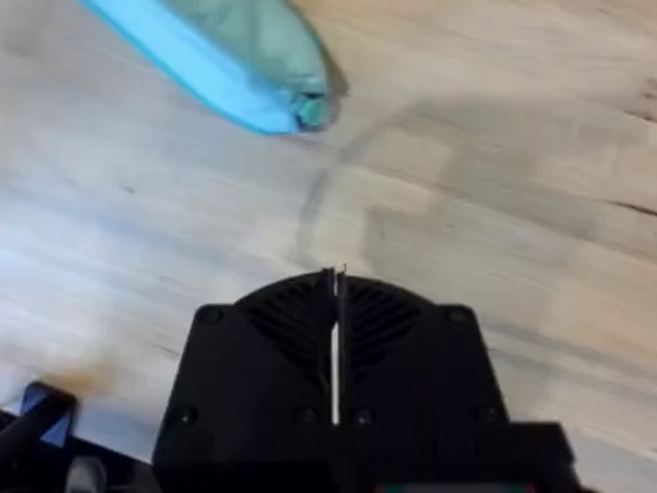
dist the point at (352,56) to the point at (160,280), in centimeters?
23 centimeters
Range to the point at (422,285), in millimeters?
389 millimeters
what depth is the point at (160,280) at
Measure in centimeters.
41 centimeters
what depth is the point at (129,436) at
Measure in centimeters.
45 centimeters
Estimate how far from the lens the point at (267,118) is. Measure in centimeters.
32 centimeters
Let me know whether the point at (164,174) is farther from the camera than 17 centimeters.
yes
